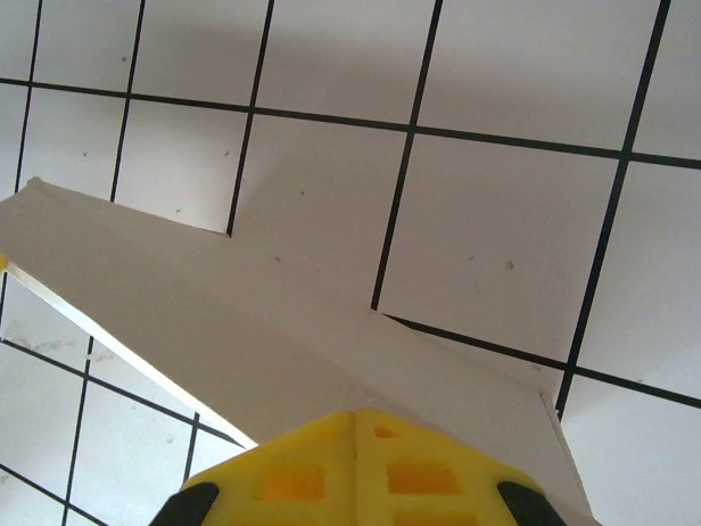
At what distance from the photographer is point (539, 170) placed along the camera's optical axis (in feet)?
0.70

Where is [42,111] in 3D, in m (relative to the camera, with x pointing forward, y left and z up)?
(0.332, 0.231, 0.114)

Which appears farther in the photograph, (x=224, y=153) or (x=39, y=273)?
(x=224, y=153)

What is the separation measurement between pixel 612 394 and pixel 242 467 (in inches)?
7.69

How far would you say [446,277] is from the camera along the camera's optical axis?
23.0cm

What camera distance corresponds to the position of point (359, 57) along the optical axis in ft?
0.81

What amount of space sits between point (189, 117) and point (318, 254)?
0.12 m

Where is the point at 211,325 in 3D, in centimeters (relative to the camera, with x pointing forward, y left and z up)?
(12.5, 3.9, -1.7)

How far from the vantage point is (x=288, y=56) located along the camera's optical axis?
0.855 ft

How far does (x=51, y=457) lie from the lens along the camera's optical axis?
332mm

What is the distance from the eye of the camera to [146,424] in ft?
0.98

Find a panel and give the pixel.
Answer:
(207, 287)

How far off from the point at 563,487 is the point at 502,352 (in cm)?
10.7

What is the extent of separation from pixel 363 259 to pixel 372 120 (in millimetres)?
75

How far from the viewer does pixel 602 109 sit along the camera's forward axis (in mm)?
205

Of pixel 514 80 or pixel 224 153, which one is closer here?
pixel 514 80

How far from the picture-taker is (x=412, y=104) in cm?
23.6

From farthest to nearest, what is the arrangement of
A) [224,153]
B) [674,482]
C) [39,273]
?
[224,153] → [674,482] → [39,273]
